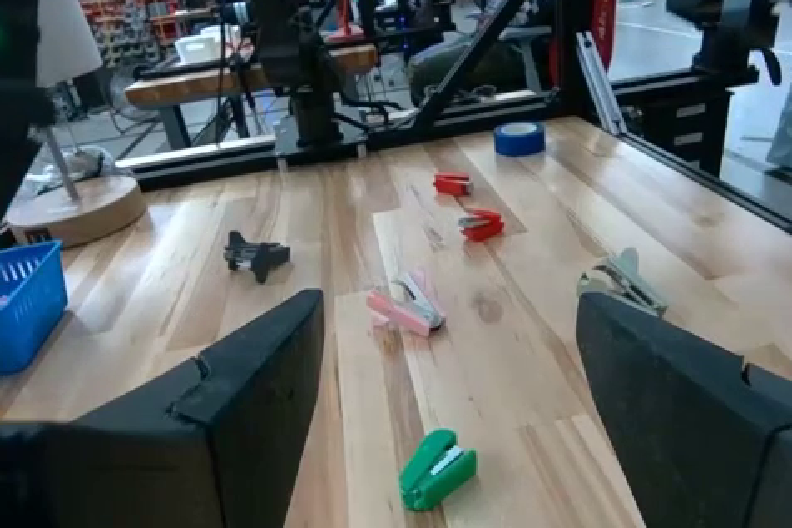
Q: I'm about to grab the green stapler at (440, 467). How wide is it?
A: around 2.5 centimeters
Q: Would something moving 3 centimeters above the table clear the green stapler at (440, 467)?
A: yes
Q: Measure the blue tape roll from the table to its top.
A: around 2.4 centimeters
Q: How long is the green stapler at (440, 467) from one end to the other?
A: around 3.6 centimeters
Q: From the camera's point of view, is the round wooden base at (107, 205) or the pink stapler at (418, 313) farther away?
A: the round wooden base
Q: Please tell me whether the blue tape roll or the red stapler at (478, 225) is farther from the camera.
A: the blue tape roll
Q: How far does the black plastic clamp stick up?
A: around 2.0 centimeters
